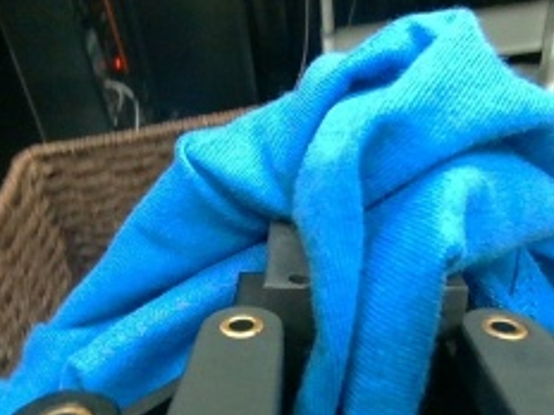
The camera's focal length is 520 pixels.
The point at [428, 265] has a depth from the camera of 73 millimeters.
The point at [380, 342] has a depth from the camera of 73 millimeters.
The point at [185, 301] has a depth from the camera of 100 millimeters.
